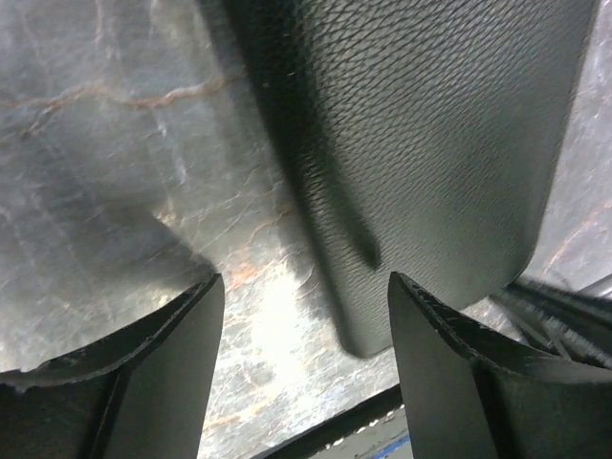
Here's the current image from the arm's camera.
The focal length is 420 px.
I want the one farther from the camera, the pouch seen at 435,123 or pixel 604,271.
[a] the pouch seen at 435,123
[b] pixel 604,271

b

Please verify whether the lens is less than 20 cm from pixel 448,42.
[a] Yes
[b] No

a

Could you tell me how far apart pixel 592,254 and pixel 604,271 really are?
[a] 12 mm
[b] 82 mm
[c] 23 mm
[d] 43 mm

b

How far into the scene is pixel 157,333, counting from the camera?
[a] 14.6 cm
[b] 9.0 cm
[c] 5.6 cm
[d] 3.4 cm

b

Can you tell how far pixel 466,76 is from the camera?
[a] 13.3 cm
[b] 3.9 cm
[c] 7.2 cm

a

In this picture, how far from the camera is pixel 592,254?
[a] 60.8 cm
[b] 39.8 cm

b

